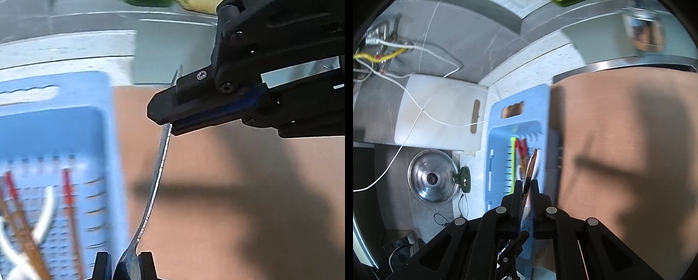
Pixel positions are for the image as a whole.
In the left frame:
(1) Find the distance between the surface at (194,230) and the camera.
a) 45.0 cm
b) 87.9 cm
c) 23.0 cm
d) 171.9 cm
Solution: c
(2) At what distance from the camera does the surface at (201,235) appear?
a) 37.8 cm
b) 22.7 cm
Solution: b
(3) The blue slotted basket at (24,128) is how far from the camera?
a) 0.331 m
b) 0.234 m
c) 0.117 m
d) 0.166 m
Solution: b
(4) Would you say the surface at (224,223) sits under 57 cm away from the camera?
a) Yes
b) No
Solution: a
